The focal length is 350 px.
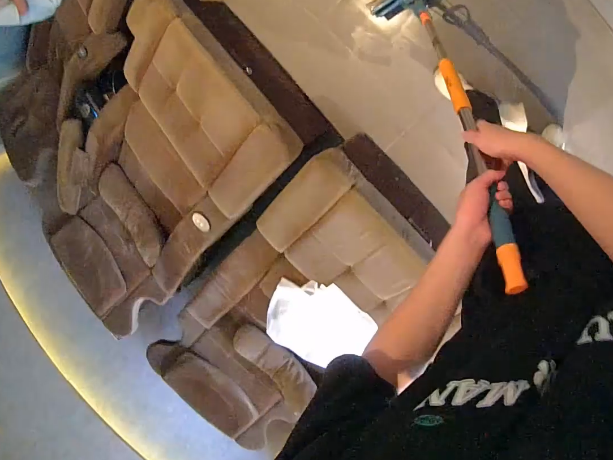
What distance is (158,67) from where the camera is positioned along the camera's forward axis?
127.3 cm

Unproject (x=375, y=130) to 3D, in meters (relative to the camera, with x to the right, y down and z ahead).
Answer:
(0.290, -0.425, 1.426)

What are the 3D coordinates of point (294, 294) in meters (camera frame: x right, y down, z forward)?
(-0.054, 0.273, 1.459)

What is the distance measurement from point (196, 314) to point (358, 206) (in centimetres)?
117.0

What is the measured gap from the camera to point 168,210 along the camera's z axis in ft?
5.410

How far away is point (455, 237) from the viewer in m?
0.424

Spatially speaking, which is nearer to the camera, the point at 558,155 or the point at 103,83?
the point at 558,155

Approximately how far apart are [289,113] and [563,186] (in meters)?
1.097

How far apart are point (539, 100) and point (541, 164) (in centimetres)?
96.2

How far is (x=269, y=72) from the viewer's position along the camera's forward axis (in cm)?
140.0

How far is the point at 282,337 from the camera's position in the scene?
5.240 ft

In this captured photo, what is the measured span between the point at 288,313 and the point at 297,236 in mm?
408

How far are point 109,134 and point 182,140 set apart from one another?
2.004ft

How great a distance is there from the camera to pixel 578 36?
2.647ft

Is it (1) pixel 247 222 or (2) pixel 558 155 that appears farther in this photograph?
(1) pixel 247 222

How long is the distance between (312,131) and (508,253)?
98.9cm

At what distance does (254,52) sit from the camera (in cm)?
142.3

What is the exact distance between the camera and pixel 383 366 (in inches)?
16.51

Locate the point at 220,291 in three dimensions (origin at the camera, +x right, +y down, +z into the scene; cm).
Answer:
(-43.3, 30.9, 169.6)

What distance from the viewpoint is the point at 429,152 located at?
55.40 inches
